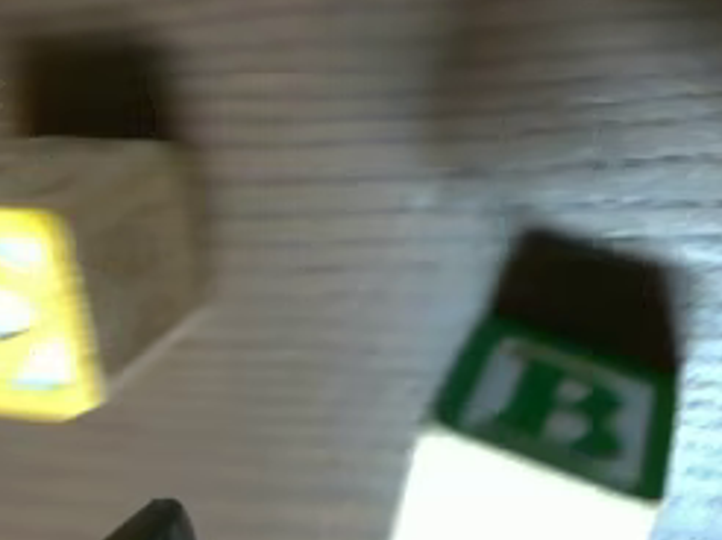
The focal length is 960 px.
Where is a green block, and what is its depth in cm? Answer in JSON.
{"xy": [562, 403], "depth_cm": 12.3}
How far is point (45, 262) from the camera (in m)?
0.12
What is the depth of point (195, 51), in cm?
13.7
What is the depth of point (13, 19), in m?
0.14
